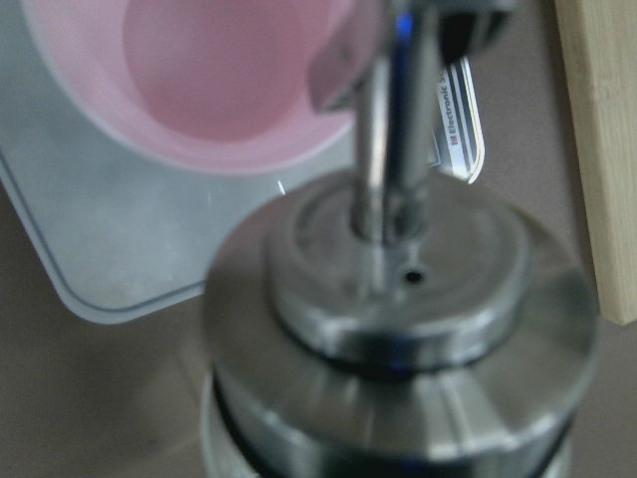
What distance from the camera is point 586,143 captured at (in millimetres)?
253

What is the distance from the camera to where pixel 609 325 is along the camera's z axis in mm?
298

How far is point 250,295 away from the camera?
10.3 cm

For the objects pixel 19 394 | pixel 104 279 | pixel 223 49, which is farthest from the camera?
pixel 19 394

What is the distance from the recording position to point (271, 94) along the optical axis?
16.6cm

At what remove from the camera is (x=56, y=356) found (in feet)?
0.732

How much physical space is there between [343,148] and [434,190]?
86 millimetres

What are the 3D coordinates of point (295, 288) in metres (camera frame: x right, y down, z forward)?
(-0.005, 0.011, 0.096)

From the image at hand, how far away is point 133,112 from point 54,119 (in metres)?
0.061

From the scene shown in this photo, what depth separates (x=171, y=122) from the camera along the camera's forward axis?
0.160m

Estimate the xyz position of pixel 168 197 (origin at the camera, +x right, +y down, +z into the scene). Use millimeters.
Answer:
(-60, -16, 182)

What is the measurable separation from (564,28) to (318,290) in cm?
22.6

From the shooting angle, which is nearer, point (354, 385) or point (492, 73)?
point (354, 385)

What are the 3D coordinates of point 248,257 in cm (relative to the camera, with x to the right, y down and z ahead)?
(-1.7, 0.5, 11.1)

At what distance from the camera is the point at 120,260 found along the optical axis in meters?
0.184

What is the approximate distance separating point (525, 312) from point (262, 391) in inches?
2.27

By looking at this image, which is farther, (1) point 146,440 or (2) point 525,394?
(1) point 146,440

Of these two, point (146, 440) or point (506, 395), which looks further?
point (146, 440)

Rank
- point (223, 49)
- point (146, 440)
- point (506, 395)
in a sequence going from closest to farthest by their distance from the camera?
point (506, 395) → point (223, 49) → point (146, 440)

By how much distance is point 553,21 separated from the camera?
24.2 cm

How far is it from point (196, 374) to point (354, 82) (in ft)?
0.651

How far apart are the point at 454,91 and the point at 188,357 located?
0.187 metres

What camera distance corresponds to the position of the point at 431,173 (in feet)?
0.393
